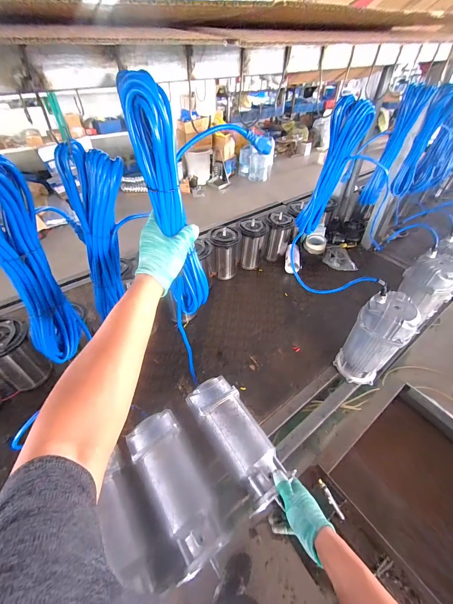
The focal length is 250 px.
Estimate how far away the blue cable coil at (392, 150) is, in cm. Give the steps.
Edge pixels: (424, 84), (360, 203)
Physical size ~ 46.3 cm
Size in pixels = sqrt((424 - 360)**2 + (203 - 84)**2) = 135 px
Depth = focal length * physical size / size in pixels = 250 * 46.3 / 135 = 85.7 cm
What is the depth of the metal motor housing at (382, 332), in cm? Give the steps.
Edge pixels: (408, 297), (341, 375)
Physical size ~ 30.3 cm
Size in pixels = sqrt((408 - 341)**2 + (375 - 297)**2) = 103 px
Depth = focal length * physical size / size in pixels = 250 * 30.3 / 103 = 73.5 cm
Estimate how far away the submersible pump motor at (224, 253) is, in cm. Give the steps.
Edge pixels: (222, 226), (231, 279)
Physical size ~ 23.9 cm
Size in pixels = sqrt((231 - 222)**2 + (279 - 226)**2) = 54 px
Depth = focal length * physical size / size in pixels = 250 * 23.9 / 54 = 110.6 cm
